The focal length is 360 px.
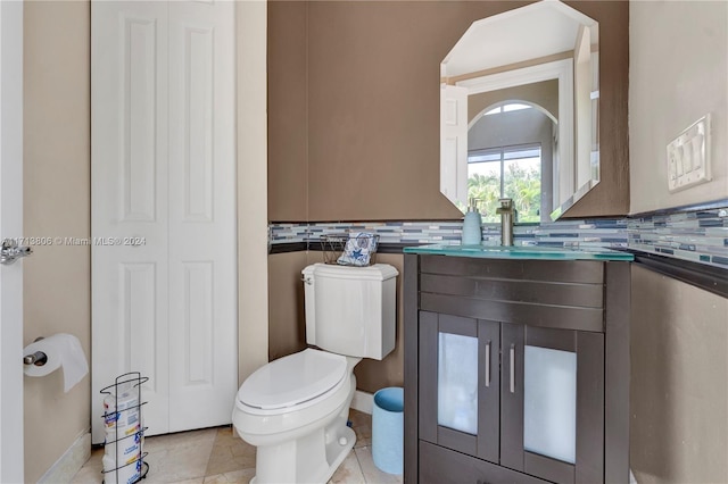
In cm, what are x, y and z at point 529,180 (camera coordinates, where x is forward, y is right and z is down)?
(153, 71, -27)

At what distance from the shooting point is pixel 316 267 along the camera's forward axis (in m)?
1.78

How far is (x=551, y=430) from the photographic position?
1.07 meters

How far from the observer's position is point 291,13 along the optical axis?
6.65ft

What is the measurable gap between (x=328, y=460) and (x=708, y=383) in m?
1.31

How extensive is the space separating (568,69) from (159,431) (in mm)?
2480

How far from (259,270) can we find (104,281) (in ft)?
2.32

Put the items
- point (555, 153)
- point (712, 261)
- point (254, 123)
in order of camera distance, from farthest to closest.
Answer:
point (254, 123), point (555, 153), point (712, 261)

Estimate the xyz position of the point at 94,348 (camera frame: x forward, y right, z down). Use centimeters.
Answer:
(167, -126, 50)

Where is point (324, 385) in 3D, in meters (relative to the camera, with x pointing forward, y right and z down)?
(1.36, -0.15, 0.55)

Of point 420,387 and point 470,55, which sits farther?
point 470,55

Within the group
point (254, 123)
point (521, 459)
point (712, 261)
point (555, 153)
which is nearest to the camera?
point (712, 261)

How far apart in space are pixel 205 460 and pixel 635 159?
2.14m

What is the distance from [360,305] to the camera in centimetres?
167

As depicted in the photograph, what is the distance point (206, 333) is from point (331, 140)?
1239 mm

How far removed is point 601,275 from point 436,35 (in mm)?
1378

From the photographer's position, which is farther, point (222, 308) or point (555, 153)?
point (222, 308)

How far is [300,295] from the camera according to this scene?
2074 mm

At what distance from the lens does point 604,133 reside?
1.39 meters

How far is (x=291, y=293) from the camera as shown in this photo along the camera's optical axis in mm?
2029

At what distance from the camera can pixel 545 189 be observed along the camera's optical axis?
150 centimetres

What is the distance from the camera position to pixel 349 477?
148 cm
